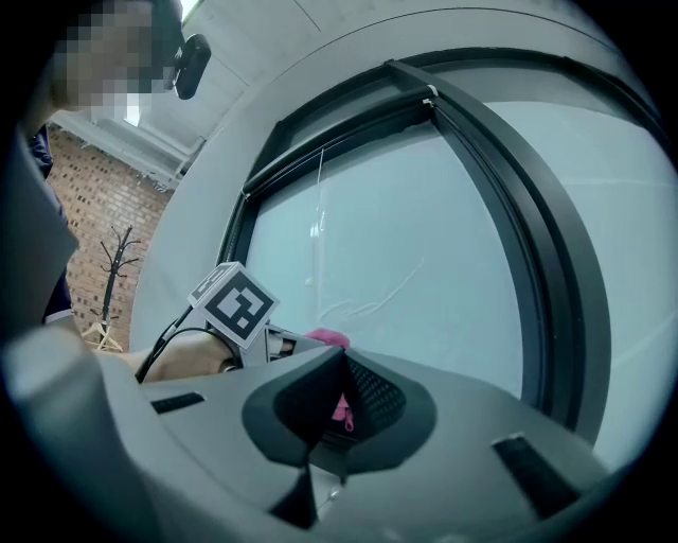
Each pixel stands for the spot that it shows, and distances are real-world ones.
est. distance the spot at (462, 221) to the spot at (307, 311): 38.1 centimetres
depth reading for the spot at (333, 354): 9.4 centimetres
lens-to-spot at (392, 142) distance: 39.4 centimetres
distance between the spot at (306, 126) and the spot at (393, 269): 129.4 centimetres
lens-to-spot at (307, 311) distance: 36.9 centimetres
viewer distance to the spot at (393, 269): 29.7 centimetres
